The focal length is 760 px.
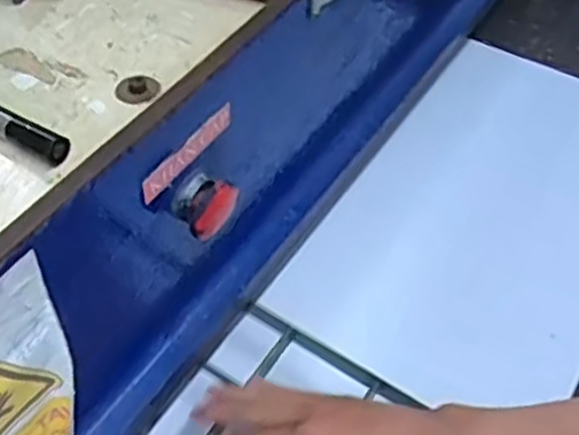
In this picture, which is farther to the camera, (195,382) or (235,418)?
(195,382)

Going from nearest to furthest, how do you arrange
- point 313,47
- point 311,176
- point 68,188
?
point 68,188 → point 313,47 → point 311,176

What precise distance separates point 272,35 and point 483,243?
777mm

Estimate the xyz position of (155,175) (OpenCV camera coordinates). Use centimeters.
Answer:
(-7.5, -2.4, 41.8)

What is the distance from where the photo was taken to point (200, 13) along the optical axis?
0.466 meters

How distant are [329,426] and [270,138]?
0.202 meters

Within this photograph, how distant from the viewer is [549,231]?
1.098m

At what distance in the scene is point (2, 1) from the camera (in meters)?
0.464

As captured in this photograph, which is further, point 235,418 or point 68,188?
point 235,418

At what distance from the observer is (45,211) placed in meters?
0.351

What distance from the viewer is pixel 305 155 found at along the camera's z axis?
621 millimetres

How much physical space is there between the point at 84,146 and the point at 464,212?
2.749 ft

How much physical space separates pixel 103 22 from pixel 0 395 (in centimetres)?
22.7

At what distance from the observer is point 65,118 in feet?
1.323

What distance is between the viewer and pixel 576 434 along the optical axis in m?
0.459

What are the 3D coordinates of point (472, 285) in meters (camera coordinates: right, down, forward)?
(0.286, 0.105, 1.196)

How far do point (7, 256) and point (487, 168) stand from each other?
855 mm

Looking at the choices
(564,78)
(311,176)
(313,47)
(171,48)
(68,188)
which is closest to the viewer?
(68,188)

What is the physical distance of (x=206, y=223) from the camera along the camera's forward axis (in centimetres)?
44.8

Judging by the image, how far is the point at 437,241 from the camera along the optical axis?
46.58 inches

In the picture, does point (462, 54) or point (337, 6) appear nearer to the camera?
point (337, 6)

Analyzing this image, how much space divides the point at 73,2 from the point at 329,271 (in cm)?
82.9

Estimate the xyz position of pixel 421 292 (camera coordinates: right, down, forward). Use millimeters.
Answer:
(212, 120, 1229)
